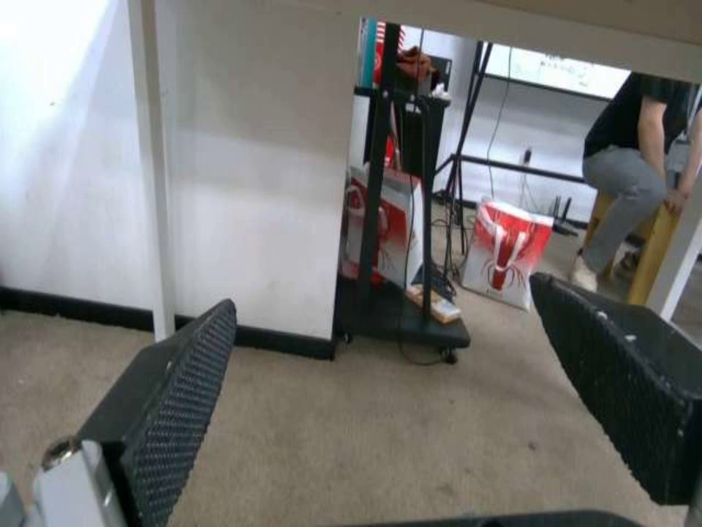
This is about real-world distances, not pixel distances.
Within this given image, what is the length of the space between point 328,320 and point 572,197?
2.749 meters

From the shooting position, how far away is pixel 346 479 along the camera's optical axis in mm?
708

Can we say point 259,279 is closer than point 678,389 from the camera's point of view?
No

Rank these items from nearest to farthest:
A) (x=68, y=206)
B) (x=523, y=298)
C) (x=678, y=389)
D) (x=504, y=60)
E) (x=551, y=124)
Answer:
(x=678, y=389)
(x=68, y=206)
(x=523, y=298)
(x=504, y=60)
(x=551, y=124)

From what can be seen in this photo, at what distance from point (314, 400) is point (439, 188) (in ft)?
7.442

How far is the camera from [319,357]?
1009 mm

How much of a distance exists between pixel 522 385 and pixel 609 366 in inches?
43.72

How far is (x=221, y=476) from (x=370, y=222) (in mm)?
611

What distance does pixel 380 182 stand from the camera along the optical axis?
995 millimetres

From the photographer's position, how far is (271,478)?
0.683 meters

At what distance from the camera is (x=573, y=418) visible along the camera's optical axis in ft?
3.207

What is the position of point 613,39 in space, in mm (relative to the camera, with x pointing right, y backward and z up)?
(493, -665, 330)

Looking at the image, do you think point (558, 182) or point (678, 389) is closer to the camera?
point (678, 389)

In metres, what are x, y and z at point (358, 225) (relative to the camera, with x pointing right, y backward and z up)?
(0.020, -1.137, 0.109)

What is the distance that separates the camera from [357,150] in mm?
1333

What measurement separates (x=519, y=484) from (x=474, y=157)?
2.213m

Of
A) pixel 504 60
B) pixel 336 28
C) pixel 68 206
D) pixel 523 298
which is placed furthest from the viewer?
pixel 504 60

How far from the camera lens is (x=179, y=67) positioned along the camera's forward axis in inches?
31.64

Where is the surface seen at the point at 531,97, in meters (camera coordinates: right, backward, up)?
(1.394, -2.752, 1.016)

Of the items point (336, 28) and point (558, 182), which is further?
point (558, 182)

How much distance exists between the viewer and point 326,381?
937 millimetres

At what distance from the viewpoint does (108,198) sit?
888mm

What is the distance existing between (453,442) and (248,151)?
0.713 meters
